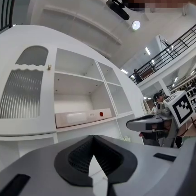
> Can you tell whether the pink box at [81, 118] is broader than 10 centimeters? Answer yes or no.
no
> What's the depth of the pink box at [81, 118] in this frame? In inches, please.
12 inches
